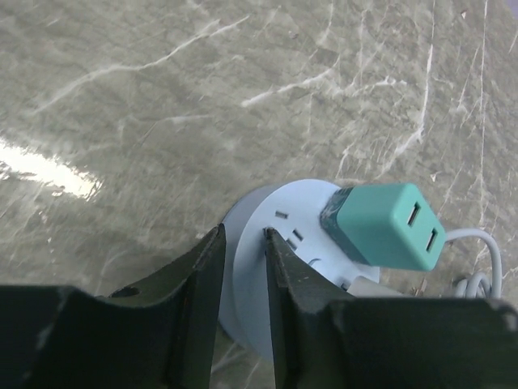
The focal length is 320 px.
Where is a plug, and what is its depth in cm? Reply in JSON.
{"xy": [384, 224], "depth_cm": 13.7}
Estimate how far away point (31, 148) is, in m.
0.131
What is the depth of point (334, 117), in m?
0.224
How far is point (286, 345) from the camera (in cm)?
6.6
